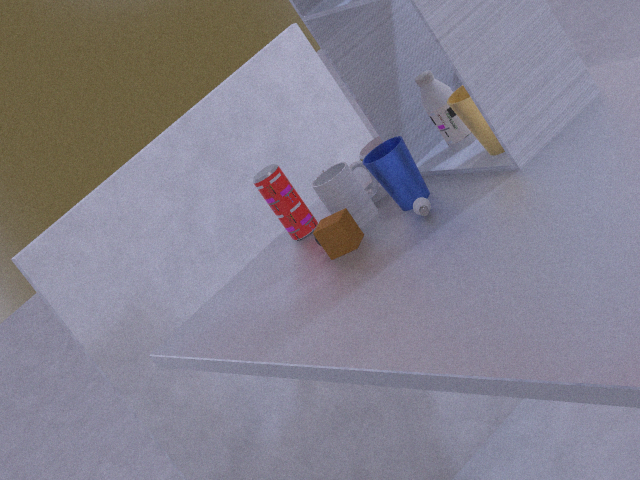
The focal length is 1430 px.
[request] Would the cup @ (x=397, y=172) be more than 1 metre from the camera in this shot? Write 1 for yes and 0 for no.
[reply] 1
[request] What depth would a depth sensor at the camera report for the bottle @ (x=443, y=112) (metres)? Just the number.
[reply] 2.33
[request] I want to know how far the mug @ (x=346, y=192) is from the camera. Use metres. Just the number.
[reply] 2.33
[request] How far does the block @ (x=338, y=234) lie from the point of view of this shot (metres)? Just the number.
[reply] 2.27
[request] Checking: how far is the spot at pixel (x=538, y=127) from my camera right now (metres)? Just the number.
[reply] 2.16
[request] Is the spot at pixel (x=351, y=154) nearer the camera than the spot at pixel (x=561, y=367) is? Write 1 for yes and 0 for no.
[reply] 0
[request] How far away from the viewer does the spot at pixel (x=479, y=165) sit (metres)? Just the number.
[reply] 2.24
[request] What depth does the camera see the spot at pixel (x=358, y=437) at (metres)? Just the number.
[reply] 2.95
